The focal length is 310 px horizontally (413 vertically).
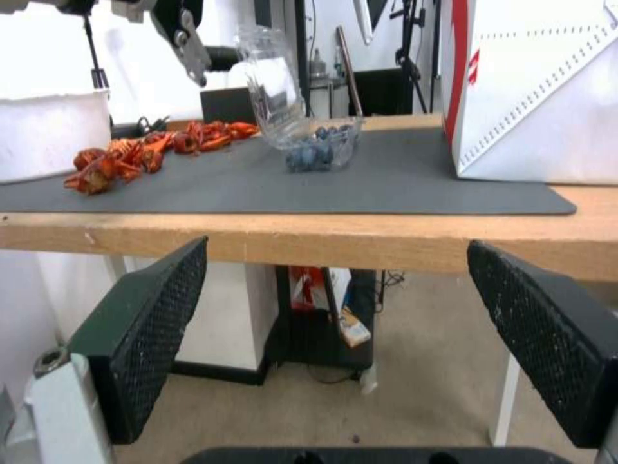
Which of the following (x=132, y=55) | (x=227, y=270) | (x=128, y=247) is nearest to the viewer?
(x=128, y=247)

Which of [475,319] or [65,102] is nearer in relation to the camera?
[65,102]

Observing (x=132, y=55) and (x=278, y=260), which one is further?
(x=132, y=55)

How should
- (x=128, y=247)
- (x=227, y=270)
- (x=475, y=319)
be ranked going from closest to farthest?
(x=128, y=247)
(x=227, y=270)
(x=475, y=319)

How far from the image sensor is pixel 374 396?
3.712 feet

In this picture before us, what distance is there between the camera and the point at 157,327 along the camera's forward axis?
86 mm

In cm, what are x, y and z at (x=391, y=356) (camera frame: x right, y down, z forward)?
(33.6, 37.8, 128.3)

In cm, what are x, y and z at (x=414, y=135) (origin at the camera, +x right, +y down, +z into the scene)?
(17.9, -12.5, 53.2)

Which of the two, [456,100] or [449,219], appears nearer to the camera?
[449,219]

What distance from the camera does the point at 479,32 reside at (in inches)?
10.46

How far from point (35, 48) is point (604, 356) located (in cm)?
137.9

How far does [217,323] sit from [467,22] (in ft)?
3.63

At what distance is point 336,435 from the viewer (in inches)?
40.09

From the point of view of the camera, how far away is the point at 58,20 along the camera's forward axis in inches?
36.97

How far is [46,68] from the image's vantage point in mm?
993

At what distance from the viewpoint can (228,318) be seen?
116.7cm

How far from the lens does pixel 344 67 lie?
8.304ft

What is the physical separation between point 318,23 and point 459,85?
257.7 centimetres

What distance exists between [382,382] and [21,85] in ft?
4.77

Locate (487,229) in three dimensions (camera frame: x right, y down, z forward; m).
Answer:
(0.122, -0.002, 0.213)

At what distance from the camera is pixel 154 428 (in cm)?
110.1

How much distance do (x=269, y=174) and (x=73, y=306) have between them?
1.40 meters

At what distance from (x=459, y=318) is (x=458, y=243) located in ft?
4.60
